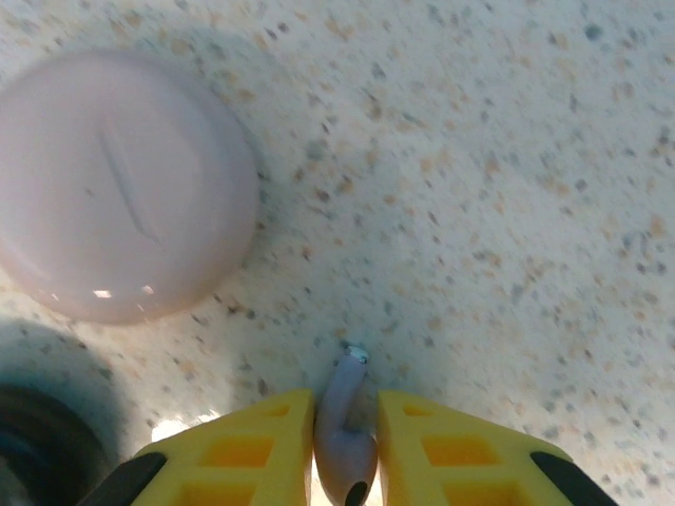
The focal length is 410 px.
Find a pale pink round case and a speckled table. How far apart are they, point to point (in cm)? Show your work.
Pale pink round case: at (115, 185), depth ≈ 6.9 cm
Speckled table: at (506, 211), depth ≈ 9.0 cm
Offset across the image ≈ 7.4 cm
Depth offset = 9.0 - 6.9 = 2.1 cm
Total distance = sqrt(offset across the image^2 + depth offset^2) = sqrt(7.4^2 + 2.1^2) = 7.7 cm
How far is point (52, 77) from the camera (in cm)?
6.7
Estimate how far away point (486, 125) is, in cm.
8.7
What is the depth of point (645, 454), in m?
0.099
